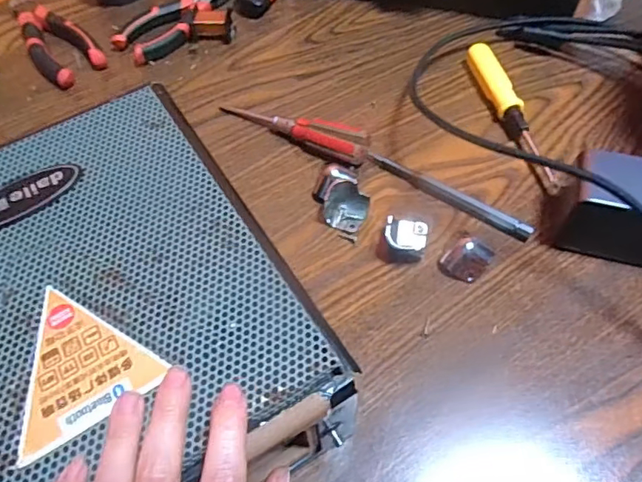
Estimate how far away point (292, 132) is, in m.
0.41
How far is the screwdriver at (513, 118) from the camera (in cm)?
42.2
